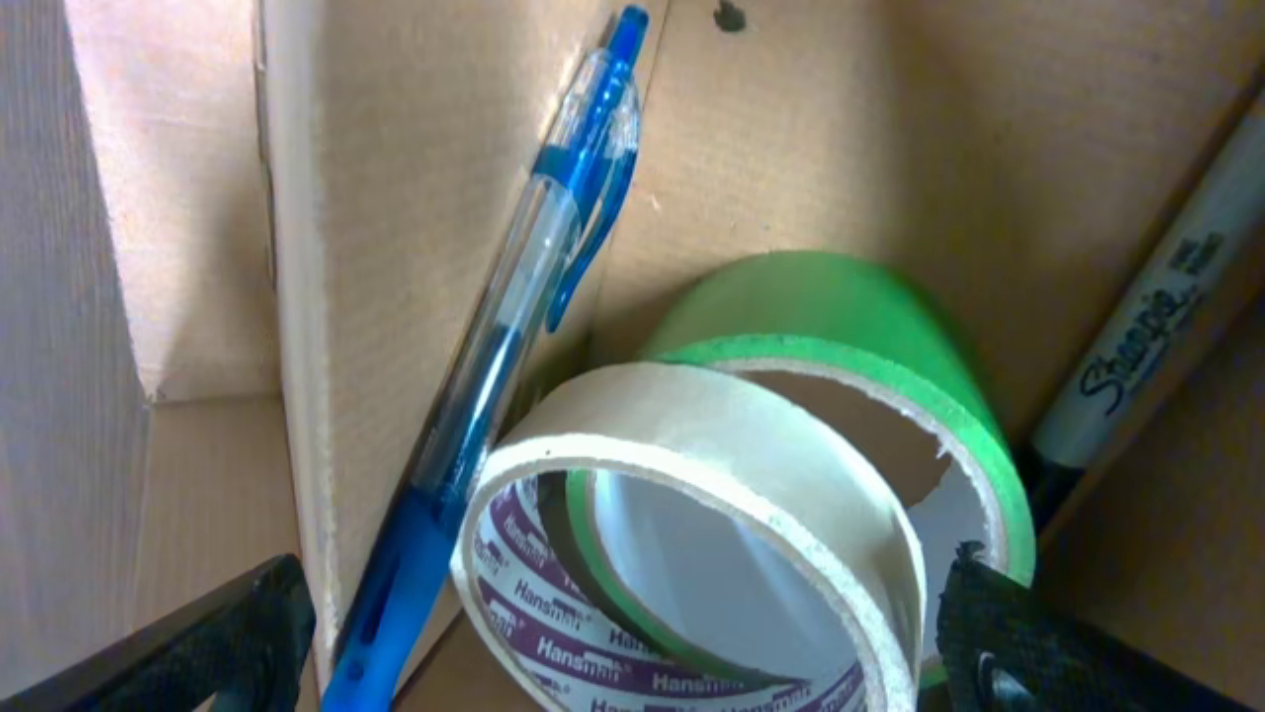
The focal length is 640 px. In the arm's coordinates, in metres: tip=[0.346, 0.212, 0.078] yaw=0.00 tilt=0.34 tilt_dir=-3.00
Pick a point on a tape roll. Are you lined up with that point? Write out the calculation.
Tape roll: at (704, 438)
Where the gripper would land: (739, 343)
Gap right in the image ≈ 0.007 m (measured parallel to the ground, though from here the point appears left of the landing spot)
Gap up in the image ≈ 0.020 m (measured parallel to the ground, though from here the point appears below the landing spot)
Image right, in the arm's axes = (cos(yaw), sin(yaw)) = (cos(0.00), sin(0.00)) = (1.000, 0.000)
Image up, in the arm's axes = (-sin(yaw), cos(yaw)) = (0.000, 1.000)
Move = gap right * image right + gap up * image up = 0.007 * (1.000, 0.000) + 0.020 * (0.000, 1.000) = (0.007, 0.020) m
Target = tip + move = (0.346, 0.212) + (0.007, 0.020) = (0.353, 0.232) m
Distance to move = sqrt(0.007^2 + 0.020^2) = 0.021 m
Lined up (within 0.02 m)? 0.021 >= 0.02, so no
